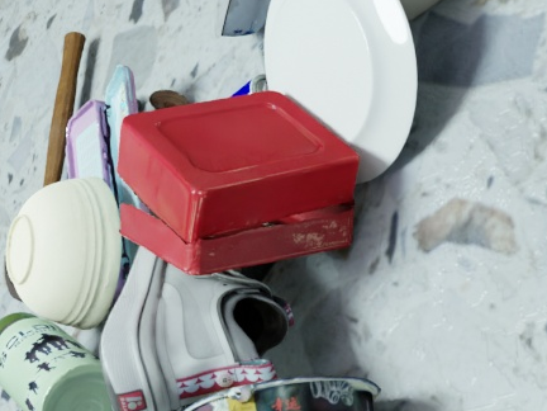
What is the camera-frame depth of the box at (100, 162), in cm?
114.3
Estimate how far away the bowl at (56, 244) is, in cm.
112.2
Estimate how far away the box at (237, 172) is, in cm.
89.7
